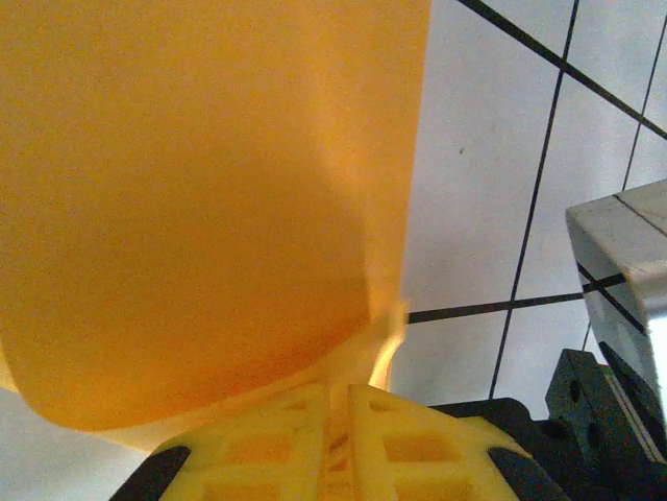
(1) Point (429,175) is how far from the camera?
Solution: about 12.9 centimeters
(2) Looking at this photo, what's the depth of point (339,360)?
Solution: about 11.9 centimeters
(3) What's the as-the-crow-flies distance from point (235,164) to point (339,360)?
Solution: about 6.3 centimeters
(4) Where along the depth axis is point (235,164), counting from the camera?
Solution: about 9.0 centimeters
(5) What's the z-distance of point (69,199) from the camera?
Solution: about 7.3 centimeters
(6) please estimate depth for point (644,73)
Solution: about 21.6 centimeters
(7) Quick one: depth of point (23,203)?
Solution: about 6.9 centimeters
